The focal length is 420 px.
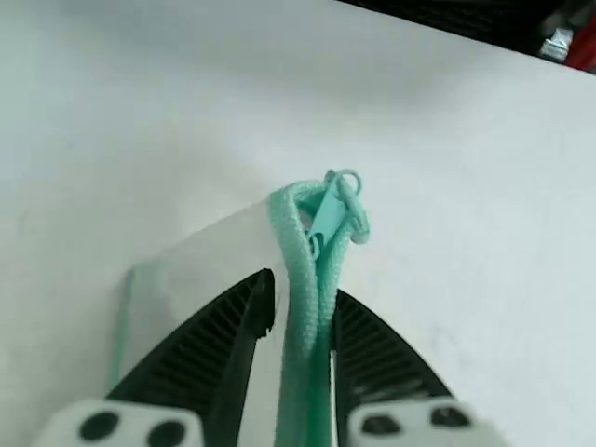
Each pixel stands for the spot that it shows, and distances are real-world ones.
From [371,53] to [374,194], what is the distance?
117mm

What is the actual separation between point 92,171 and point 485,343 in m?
0.302

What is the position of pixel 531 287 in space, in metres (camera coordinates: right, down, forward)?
(0.159, 0.045, 0.300)

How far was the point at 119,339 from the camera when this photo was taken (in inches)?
10.91

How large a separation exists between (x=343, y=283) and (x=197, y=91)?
0.595ft

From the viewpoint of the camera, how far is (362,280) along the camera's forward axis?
0.294 m

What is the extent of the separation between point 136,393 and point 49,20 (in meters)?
0.358

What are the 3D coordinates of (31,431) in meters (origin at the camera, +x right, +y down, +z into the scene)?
(-0.173, 0.131, 0.262)

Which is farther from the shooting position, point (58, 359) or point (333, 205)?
point (58, 359)

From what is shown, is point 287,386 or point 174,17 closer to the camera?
point 287,386

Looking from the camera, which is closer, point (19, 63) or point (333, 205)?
point (333, 205)

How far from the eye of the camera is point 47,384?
0.880 feet

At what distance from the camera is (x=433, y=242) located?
11.94 inches

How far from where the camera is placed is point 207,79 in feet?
1.062

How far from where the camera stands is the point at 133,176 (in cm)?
30.3

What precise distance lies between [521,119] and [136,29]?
31.0 cm

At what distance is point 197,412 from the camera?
81 millimetres

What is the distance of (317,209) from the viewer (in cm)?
14.3

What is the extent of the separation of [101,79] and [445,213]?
27.8 cm

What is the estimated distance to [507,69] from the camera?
33.8 cm

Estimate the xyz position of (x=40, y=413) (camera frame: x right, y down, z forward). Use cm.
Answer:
(-16.8, 12.0, 26.4)
